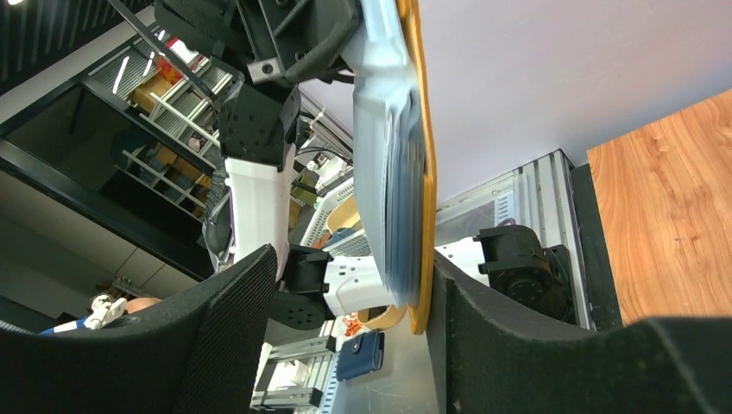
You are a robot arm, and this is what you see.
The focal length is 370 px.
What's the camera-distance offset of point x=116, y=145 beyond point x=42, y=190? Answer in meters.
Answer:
0.64
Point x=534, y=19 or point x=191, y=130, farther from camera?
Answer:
point x=191, y=130
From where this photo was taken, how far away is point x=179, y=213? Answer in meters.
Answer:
4.31
